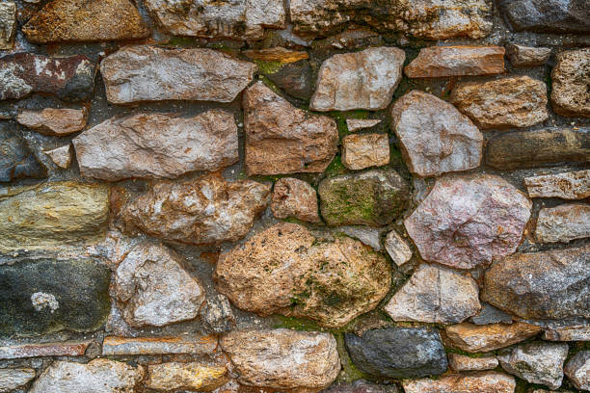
**From the camera, how far is the sandy colored stone at column 304, row 276?
A) 4.5 feet
B) 2.4 feet**
A) 4.5 feet

**Could you estimate how far the wedge-shaped stone at column 174, row 74 is from the camera?
A) 2.1 feet
B) 6.1 feet
C) 3.0 feet
D) 4.3 feet**
D) 4.3 feet

**Measure how far the wedge-shaped stone at column 174, row 74 and the dark gray stone at column 398, row 352 are from each other.
A) 5.1 feet
B) 2.4 feet
C) 1.1 feet
D) 0.5 feet**
B) 2.4 feet

**Let me know the depth of the surface at column 554, row 154.
A) 4.5 feet
B) 2.3 feet**
A) 4.5 feet

